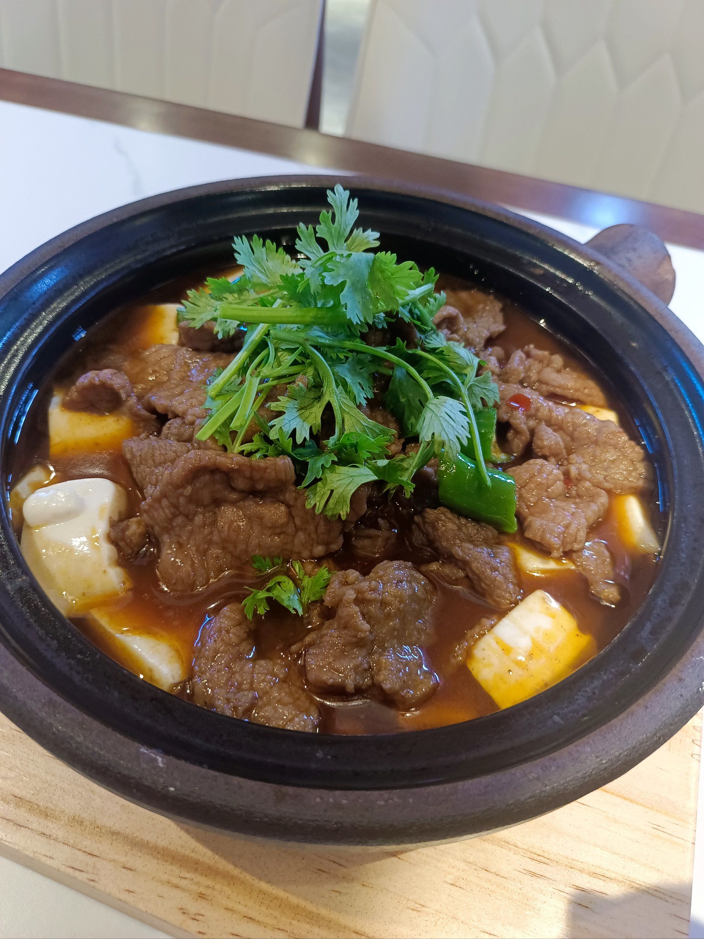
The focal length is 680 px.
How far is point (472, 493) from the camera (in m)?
0.23
